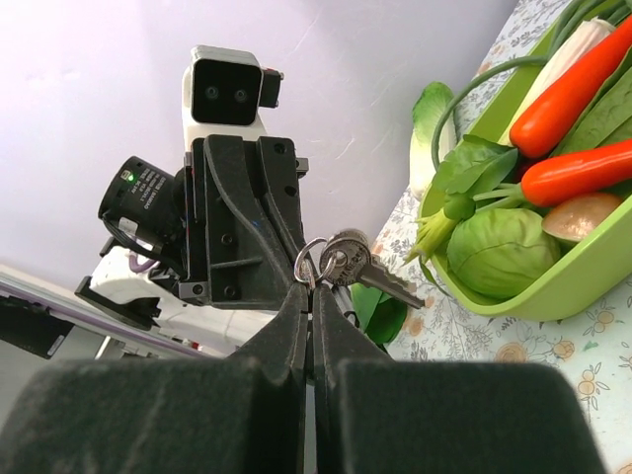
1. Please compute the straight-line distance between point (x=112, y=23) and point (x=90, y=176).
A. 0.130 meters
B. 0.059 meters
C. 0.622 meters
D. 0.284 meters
D.
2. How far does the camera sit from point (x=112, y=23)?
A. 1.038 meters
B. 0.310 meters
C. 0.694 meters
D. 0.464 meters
C.
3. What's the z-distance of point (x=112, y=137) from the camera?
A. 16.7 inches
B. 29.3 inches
B.
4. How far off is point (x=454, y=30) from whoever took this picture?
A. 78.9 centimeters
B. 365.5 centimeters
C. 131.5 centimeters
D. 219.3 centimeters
A.
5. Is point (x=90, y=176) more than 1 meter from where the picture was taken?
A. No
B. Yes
A.
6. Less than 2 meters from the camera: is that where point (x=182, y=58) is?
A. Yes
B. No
A.
